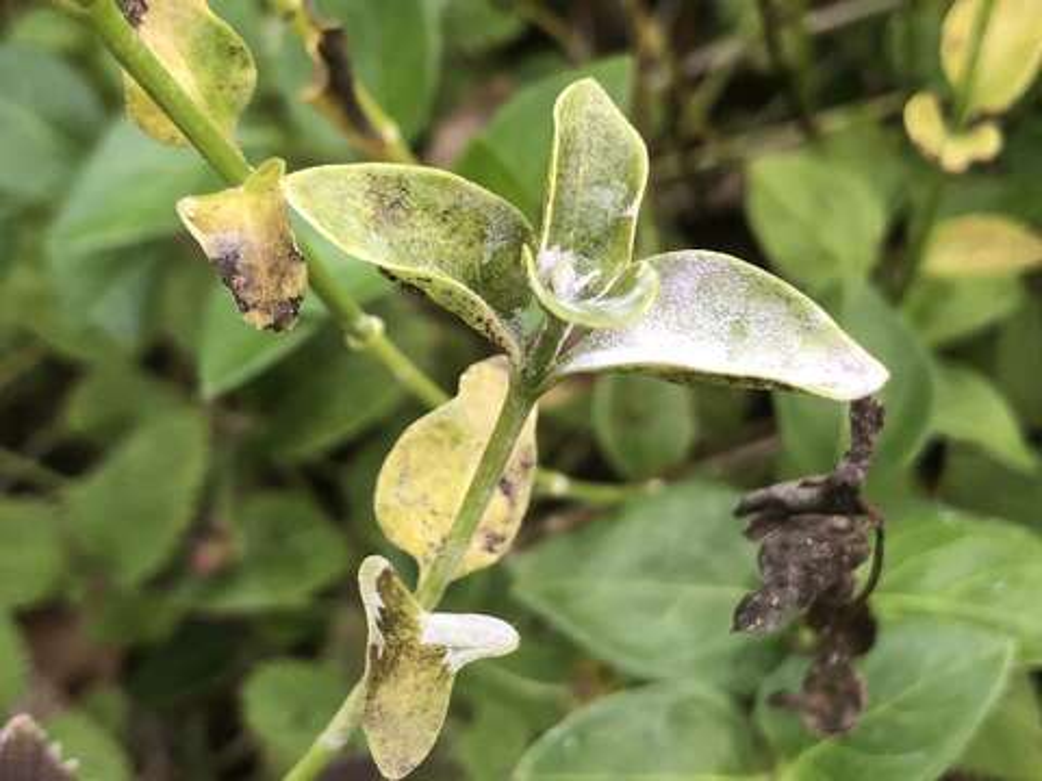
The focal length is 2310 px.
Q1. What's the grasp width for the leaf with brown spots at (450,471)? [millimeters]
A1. I'd say 18 millimeters.

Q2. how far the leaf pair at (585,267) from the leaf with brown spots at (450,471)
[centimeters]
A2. Close to 4.2 centimeters.

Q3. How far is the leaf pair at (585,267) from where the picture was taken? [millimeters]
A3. Maybe 262 millimeters.

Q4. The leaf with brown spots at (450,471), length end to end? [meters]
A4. It comes to about 0.028 meters.

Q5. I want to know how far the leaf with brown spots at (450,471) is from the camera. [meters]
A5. Estimated at 0.291 meters.

